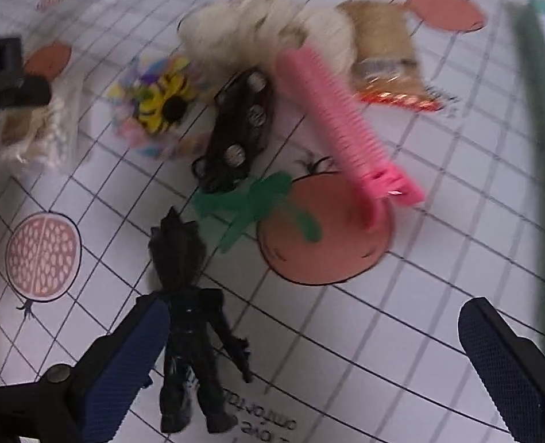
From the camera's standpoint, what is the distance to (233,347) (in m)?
0.152

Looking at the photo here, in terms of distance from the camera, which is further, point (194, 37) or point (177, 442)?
point (194, 37)

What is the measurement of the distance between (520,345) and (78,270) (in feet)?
0.692

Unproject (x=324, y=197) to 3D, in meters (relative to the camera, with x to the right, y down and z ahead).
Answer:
(0.027, -0.013, 0.184)

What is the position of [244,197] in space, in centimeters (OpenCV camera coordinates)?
(-1.4, -1.2, 17.4)

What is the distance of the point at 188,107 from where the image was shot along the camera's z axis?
0.695 feet

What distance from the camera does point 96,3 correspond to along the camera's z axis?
27.2cm

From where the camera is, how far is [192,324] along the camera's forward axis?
0.150m

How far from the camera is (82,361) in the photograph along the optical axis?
0.074 meters

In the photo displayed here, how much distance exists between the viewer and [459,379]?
146 millimetres

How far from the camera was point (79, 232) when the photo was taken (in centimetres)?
19.3

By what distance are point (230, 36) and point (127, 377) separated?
0.591 ft

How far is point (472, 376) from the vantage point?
0.476 feet

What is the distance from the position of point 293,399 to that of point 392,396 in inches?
1.86

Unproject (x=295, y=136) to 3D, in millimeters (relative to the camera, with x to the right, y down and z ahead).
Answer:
(13, -48, 197)

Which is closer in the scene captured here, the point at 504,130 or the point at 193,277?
the point at 193,277

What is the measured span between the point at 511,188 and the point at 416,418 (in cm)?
14.0

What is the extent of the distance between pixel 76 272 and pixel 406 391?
18.9cm

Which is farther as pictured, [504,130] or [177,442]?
[504,130]

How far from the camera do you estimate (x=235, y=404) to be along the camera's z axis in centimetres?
15.5

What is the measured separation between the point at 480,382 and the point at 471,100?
0.172 metres
